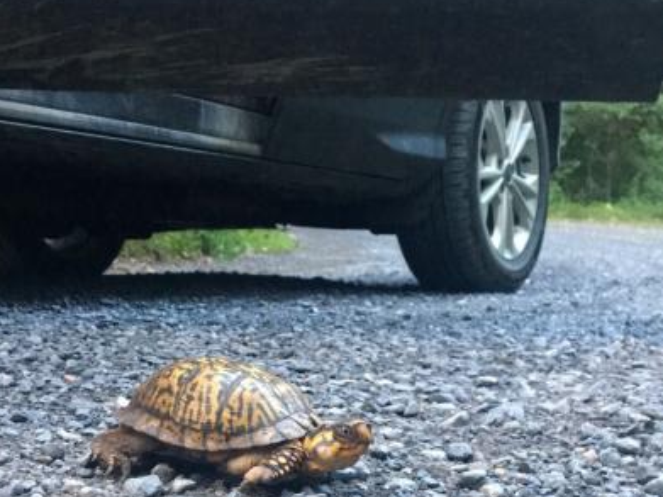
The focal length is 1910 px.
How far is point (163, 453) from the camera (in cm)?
127.2
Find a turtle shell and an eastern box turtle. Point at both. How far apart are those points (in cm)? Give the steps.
Turtle shell: at (217, 406), depth: about 127.5 cm
Eastern box turtle: at (228, 424), depth: about 126.1 cm
Gap in the image plane: about 1.4 cm
Depth gap = 127.5 - 126.1 = 1.4 cm
Distance = sqrt(gap in the image plane^2 + depth gap^2) = sqrt(1.4^2 + 1.4^2) = 2.0 cm
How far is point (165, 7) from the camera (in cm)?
106.4
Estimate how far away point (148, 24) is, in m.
1.077
